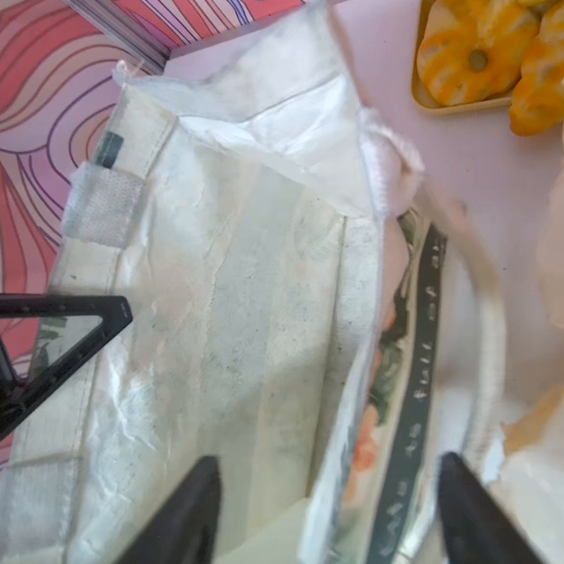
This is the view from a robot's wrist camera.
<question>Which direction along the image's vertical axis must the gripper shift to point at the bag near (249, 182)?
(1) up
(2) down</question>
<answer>1</answer>
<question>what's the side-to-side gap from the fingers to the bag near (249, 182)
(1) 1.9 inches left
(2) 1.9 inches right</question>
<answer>1</answer>
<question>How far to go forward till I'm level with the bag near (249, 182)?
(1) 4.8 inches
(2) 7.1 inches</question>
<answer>2</answer>
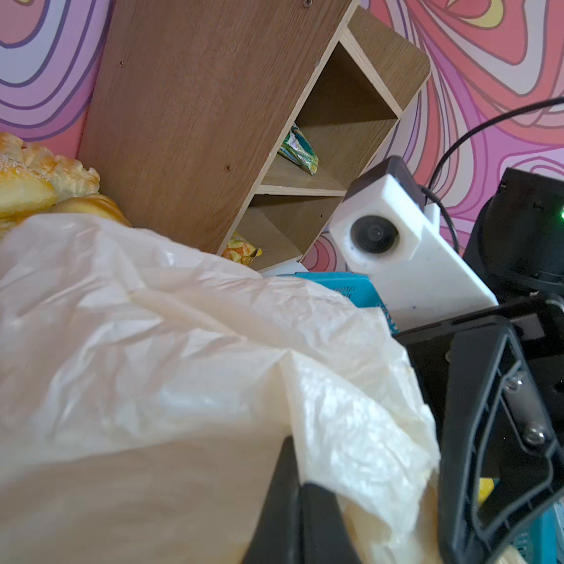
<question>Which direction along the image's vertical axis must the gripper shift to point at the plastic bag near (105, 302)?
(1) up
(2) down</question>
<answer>1</answer>
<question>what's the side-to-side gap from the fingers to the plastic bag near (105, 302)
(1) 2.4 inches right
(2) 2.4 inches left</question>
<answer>2</answer>
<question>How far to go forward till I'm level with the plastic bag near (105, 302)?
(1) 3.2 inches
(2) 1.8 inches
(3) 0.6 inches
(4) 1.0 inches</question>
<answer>4</answer>
